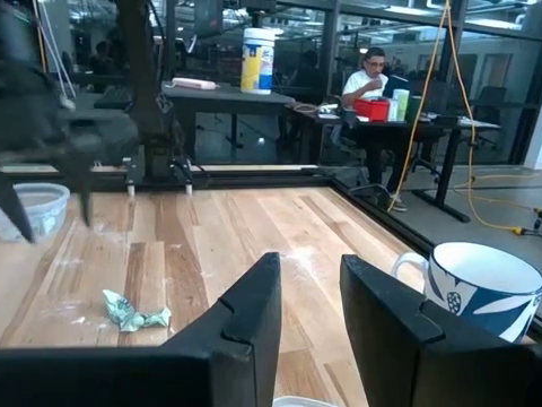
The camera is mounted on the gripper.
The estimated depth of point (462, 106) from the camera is 3.604 meters.
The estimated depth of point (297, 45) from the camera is 3.456 meters.
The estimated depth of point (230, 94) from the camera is 1.289 meters.
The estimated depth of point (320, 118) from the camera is 2.572 meters.
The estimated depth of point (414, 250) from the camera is 0.555 meters.
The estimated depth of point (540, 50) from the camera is 4.033 meters.
